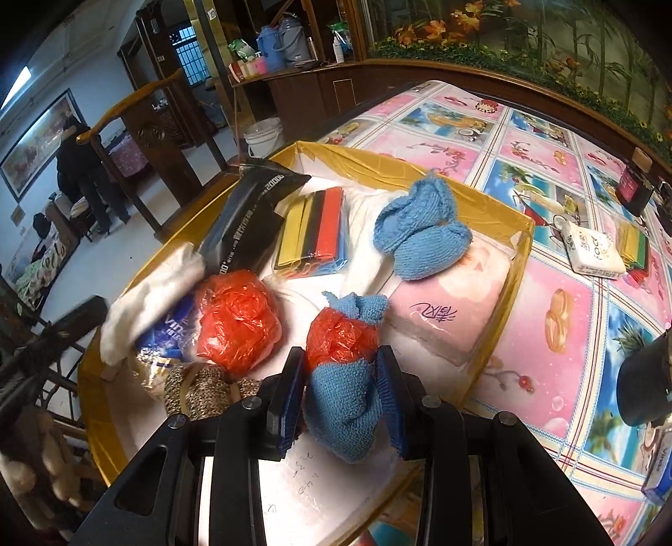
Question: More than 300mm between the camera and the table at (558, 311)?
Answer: no

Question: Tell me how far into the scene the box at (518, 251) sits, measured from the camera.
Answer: roughly 13.4cm

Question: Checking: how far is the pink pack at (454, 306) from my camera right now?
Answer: roughly 12.9cm

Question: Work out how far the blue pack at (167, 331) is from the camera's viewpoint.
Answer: roughly 14.9cm

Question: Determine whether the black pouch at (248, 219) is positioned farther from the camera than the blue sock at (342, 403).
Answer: yes

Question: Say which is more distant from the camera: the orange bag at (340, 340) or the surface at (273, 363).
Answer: the surface at (273, 363)

